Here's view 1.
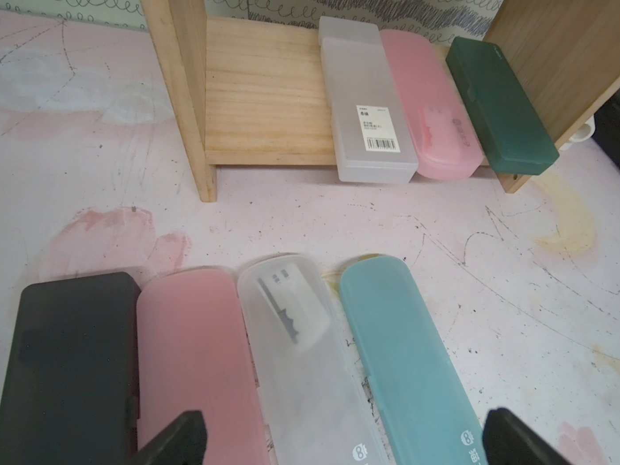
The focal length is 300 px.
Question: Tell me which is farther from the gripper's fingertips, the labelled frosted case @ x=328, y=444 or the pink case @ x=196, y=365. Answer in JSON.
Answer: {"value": "pink case"}

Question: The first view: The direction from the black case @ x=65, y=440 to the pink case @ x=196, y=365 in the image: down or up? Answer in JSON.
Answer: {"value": "up"}

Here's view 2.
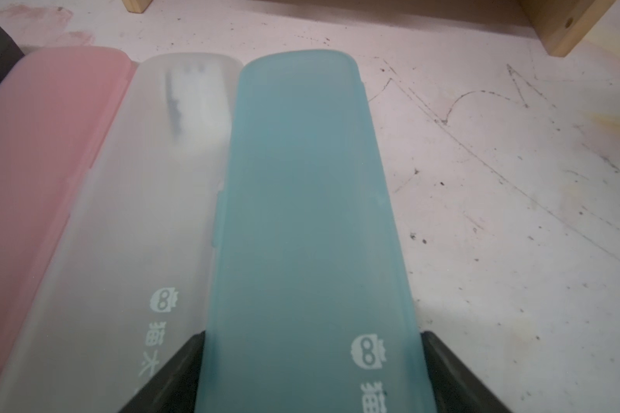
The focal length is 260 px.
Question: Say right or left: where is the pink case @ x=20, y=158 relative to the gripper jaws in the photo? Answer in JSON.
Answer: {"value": "left"}

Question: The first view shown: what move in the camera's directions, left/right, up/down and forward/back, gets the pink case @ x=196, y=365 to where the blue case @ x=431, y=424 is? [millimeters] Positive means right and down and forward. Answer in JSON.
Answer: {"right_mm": 183, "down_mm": 52, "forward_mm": 21}

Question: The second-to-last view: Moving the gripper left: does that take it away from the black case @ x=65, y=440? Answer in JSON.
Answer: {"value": false}

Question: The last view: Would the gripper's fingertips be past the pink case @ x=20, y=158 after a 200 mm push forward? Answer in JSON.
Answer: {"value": true}

